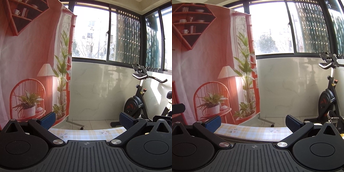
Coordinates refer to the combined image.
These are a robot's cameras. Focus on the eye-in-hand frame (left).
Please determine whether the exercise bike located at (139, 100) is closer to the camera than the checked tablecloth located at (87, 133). no
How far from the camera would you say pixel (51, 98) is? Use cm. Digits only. 102.8
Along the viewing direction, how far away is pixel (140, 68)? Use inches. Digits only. 51.4
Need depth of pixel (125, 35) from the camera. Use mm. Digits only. 1668
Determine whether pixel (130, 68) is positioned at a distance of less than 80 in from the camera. yes
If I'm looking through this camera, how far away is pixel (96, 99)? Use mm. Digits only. 1635
